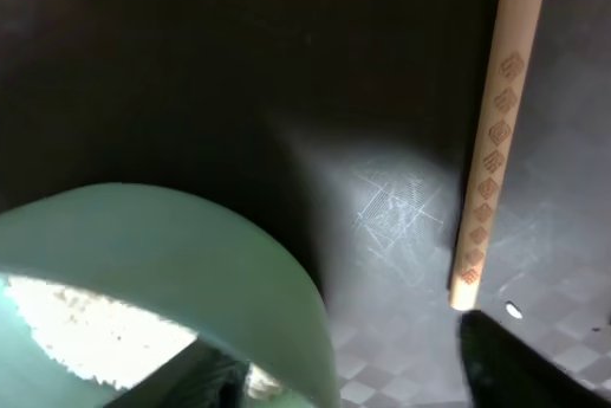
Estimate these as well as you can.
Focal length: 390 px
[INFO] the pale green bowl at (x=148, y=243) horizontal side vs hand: Left.
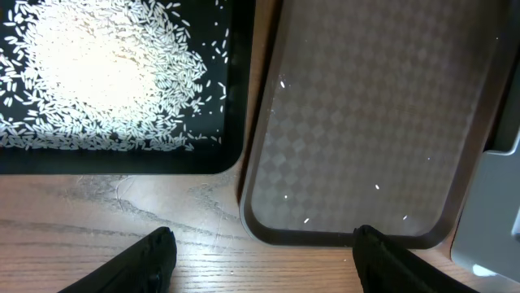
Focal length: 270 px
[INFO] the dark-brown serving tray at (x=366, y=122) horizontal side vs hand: Right.
